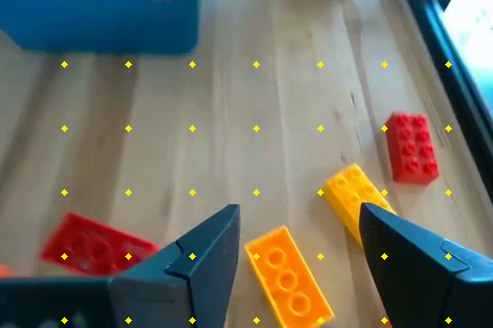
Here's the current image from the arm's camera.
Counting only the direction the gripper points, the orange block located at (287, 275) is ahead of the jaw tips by 2.4 in.
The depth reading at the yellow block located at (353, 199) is 8.9 in.
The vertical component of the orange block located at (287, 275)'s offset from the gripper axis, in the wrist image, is 3.2 in down.
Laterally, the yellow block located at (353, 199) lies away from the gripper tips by 1.9 in right.
